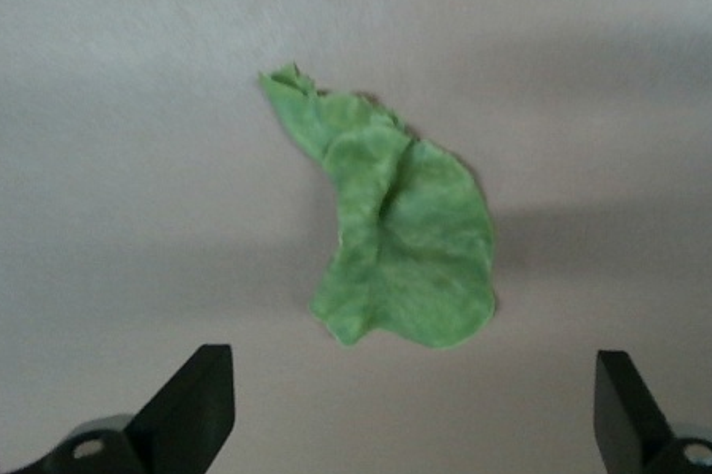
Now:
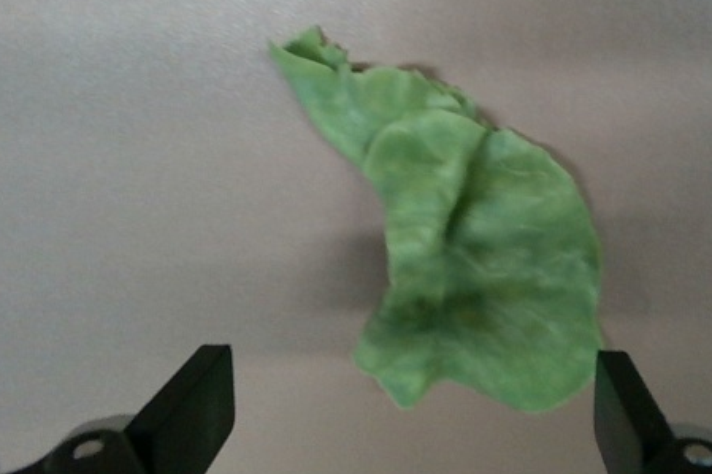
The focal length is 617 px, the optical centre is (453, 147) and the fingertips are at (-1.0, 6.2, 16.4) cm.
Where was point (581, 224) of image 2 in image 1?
[477, 210]
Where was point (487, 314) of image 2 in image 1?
[408, 271]
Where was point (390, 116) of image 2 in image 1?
[343, 128]
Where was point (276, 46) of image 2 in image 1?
[263, 76]
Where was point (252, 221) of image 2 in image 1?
[236, 202]
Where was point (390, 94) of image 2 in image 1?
[344, 112]
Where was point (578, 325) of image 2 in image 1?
[475, 284]
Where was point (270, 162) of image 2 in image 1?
[253, 159]
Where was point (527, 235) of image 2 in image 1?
[438, 216]
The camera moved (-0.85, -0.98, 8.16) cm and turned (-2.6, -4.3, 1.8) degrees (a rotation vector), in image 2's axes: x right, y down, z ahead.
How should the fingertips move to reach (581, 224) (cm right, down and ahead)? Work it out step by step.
Same point in image 1: (477, 210)
Lens distortion: small
With the camera's turn undone = (477, 210) rotated by (2.6, 4.3, -1.8) degrees = (525, 181)
Disparity in x = 525 - 581 = -56 px
Pixels from centre = 525 - 453 = 72 px
Depth = (focal length × move right - pixels from centre × move ahead) / disparity = (617 × (-0.85) - 72 × 8.16) / (-56) = (-524.45 - 587.52) / (-56) = -1111.97 / (-56) = 19.9 cm
Right of the camera = (x - centre x) × depth / focal length = (581 - 453) × 19.9 / 617 = 4.1 cm
Down from the camera = (y - centre y) × depth / focal length = (224 - 147) × 19.9 / 617 = 2.5 cm
Offset = (right, down, depth) - fingertips = (4.1, 2.5, 19.9) - (-1.0, 6.2, 16.4) = (5.1, -3.7, 3.5) cm
Would the fingertips close on that exact spot? no
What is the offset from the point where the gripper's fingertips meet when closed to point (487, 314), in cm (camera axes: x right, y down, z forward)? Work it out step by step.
Same point in image 1: (408, 271)
Lens distortion: small
With the camera's turn undone = (408, 271) rotated by (2.6, 4.3, -1.8) degrees = (458, 242)
Disparity in y = 242 - 314 = -72 px
Pixels from centre = 242 - 147 = 95 px
Depth = (focal length × move down - pixels from centre × move ahead) / disparity = (617 × (-0.98) - 95 × 8.16) / (-72) = (-604.66 - 775.2) / (-72) = -1379.86 / (-72) = 19.2 cm
Right of the camera = (x - centre x) × depth / focal length = (487 - 453) × 19.2 / 617 = 1.1 cm
Down from the camera = (y - centre y) × depth / focal length = (314 - 147) × 19.2 / 617 = 5.2 cm
Offset = (right, down, depth) - fingertips = (1.1, 5.2, 19.2) - (-1.0, 6.2, 16.4) = (2.1, -1.0, 2.8) cm
Would the fingertips close on that exact spot? no
